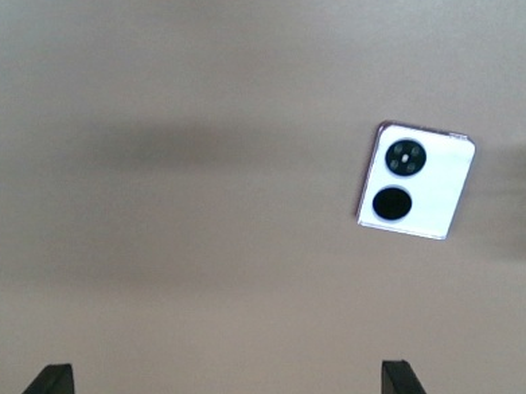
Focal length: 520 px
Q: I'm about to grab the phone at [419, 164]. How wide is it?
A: ~7.9 centimetres
